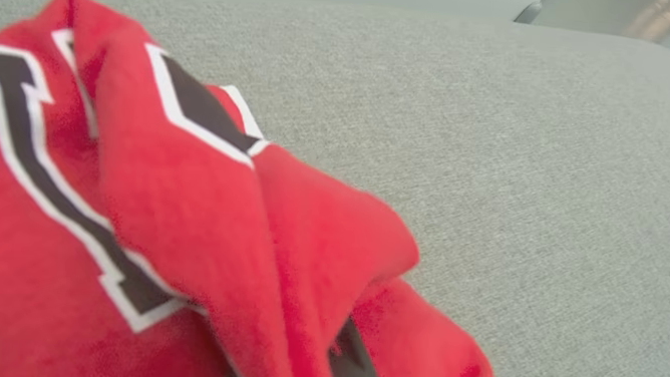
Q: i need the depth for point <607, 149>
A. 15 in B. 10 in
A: A.
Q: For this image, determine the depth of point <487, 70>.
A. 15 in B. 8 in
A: A.
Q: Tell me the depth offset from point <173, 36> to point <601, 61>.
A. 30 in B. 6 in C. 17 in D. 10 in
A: D.
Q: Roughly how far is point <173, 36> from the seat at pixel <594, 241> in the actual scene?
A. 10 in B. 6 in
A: A.
